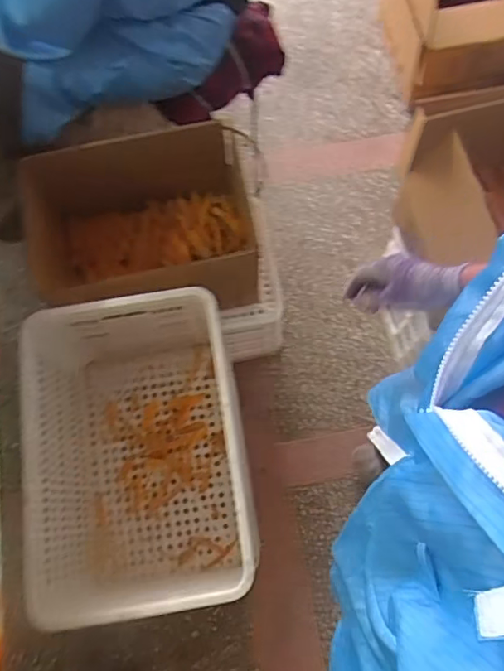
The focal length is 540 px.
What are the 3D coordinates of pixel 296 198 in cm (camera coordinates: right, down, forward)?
(14.6, -45.3, 176.7)

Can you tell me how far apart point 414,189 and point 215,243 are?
1.527ft

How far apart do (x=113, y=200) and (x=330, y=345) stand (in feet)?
2.388

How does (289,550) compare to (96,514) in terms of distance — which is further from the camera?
(289,550)

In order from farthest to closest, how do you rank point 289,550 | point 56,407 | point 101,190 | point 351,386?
point 351,386
point 289,550
point 101,190
point 56,407

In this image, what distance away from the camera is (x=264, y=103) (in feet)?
6.315

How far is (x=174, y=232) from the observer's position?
1.297 m

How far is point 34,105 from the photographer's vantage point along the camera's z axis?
1042mm

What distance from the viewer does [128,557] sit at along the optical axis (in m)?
1.104

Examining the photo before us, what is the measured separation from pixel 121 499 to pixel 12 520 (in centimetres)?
45.3

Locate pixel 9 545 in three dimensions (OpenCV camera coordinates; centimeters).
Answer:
(-63.6, 55.1, 140.4)

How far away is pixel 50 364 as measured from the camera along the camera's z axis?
1.019 metres

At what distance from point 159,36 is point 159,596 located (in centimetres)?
101.3

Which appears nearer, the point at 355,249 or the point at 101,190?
the point at 101,190

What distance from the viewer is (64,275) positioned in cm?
123.2

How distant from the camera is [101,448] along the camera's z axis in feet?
3.868

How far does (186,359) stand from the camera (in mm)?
1265

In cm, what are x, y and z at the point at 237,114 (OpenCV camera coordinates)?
(-5.0, -76.7, 185.8)

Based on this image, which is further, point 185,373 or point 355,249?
point 355,249

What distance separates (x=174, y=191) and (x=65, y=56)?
387 millimetres

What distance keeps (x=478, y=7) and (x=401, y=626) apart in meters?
2.035

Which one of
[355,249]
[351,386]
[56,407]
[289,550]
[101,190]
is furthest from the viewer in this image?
[355,249]

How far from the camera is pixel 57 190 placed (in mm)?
1195
